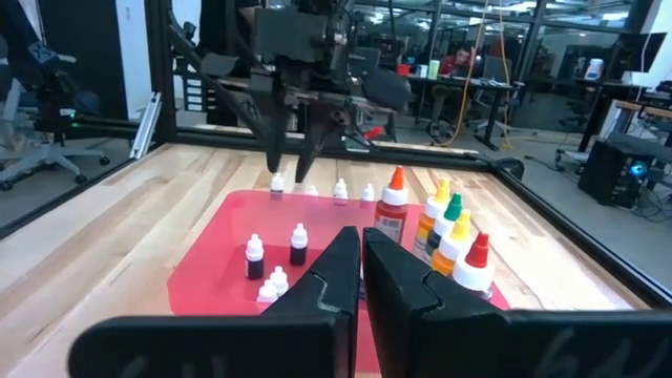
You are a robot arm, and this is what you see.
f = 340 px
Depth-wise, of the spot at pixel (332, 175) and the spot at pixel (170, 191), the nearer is the spot at pixel (170, 191).
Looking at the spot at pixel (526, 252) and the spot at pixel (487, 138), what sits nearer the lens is the spot at pixel (526, 252).
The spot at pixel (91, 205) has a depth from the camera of 18.3 inches.
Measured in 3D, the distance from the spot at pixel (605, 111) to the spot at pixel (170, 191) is 170.4 inches.
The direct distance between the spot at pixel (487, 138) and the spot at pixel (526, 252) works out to 146.2 inches.
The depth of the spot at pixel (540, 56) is 147.8 inches.
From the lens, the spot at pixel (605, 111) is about 138.0 inches away.
